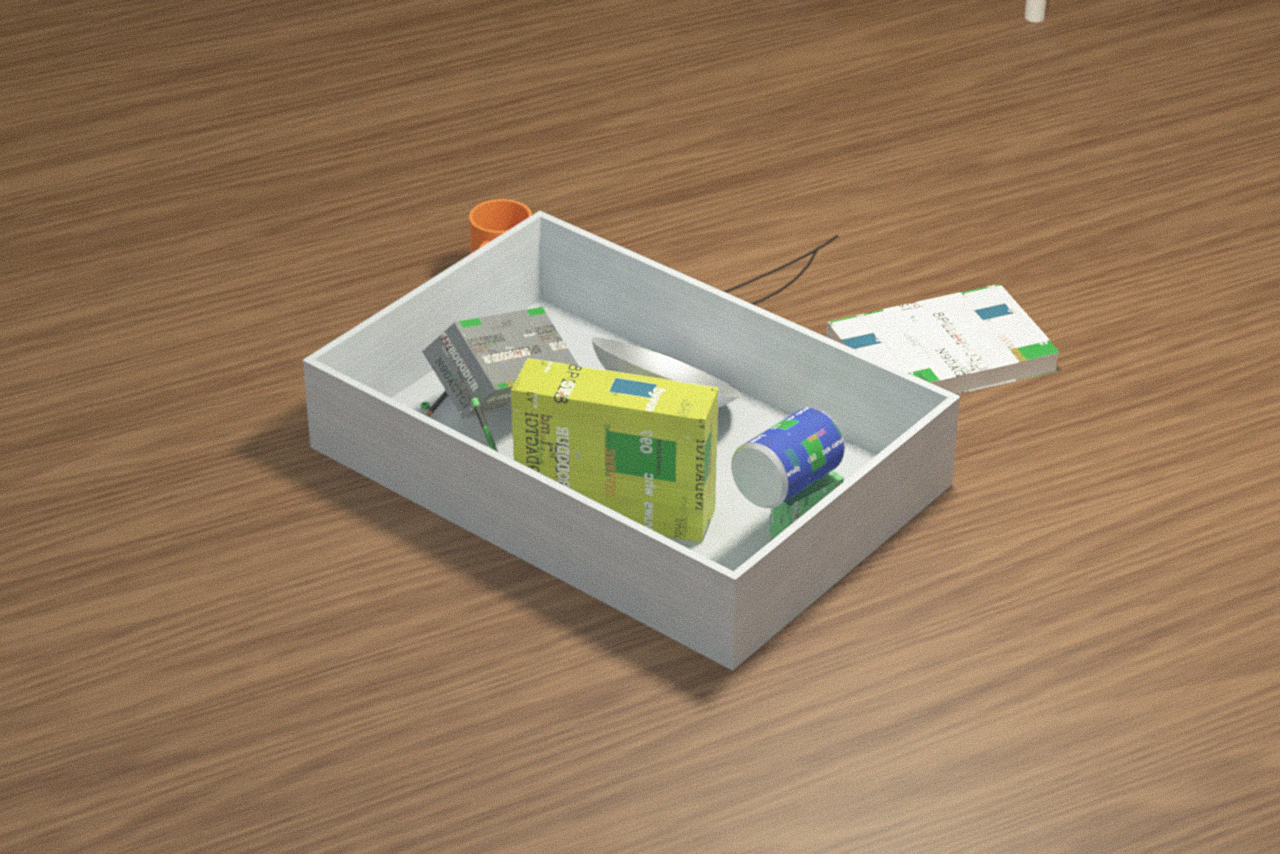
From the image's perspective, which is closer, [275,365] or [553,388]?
[553,388]

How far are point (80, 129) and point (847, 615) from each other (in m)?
1.388

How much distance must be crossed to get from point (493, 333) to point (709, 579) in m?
0.463

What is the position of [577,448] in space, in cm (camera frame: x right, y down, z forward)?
(-6.7, 2.3, 291.3)

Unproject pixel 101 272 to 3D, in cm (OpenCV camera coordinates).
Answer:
(-66.5, -19.1, 337.5)

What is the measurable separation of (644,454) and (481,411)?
0.681 feet

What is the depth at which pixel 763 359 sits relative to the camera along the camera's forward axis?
312.3cm

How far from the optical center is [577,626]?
2838mm

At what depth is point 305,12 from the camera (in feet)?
12.872

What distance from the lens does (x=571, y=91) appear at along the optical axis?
374.0cm

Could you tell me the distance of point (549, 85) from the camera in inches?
147.78

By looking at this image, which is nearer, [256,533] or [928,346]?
[256,533]

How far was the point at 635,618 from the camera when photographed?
2.847 metres

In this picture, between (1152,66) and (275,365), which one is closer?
(275,365)

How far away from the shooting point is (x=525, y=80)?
376.5 centimetres

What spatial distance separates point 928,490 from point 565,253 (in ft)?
1.832

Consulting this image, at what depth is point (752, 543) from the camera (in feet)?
9.659

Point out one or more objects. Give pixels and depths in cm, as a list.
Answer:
- book (953,340): 321.2 cm
- pencil (484,424): 298.0 cm
